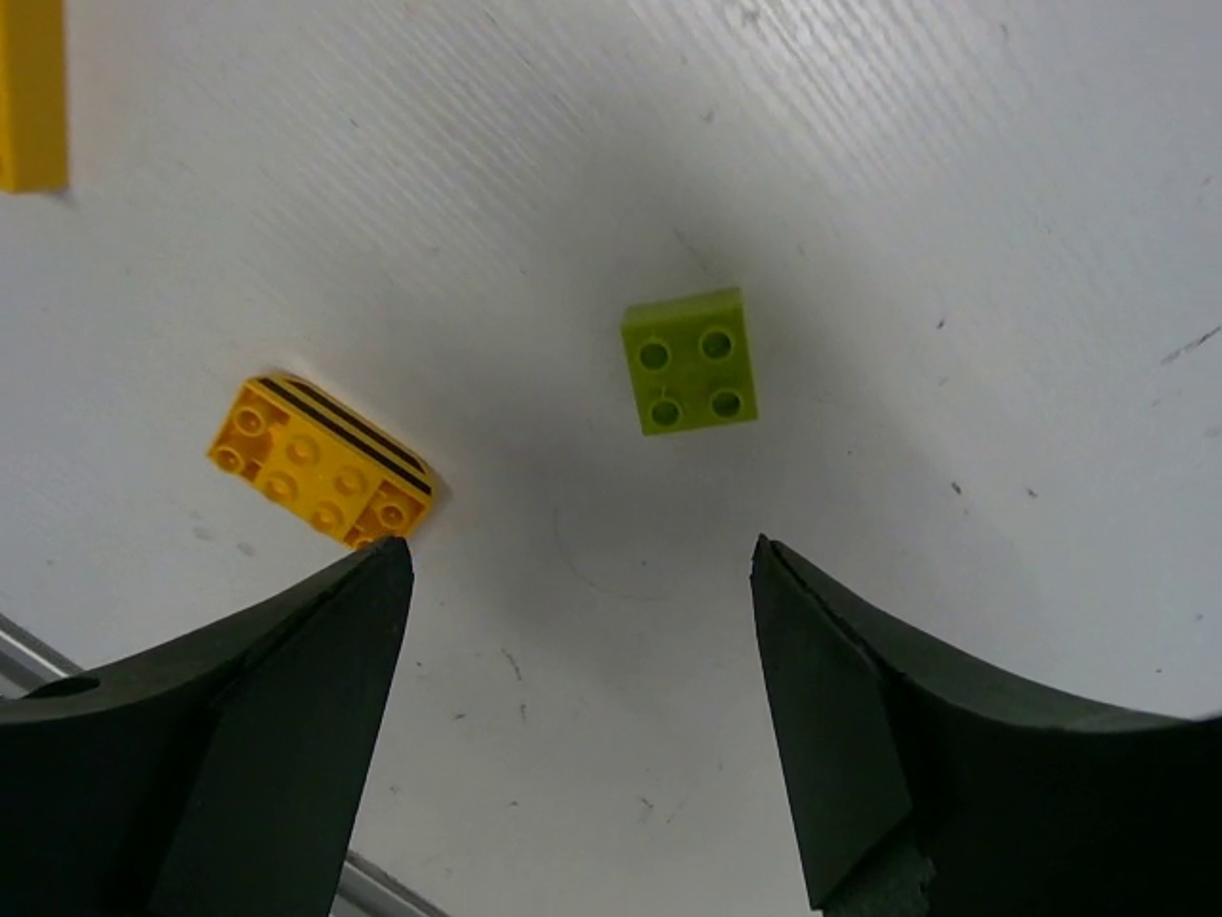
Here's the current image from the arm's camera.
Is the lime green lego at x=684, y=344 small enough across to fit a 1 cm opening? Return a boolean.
false
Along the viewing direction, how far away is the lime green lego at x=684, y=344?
191 mm
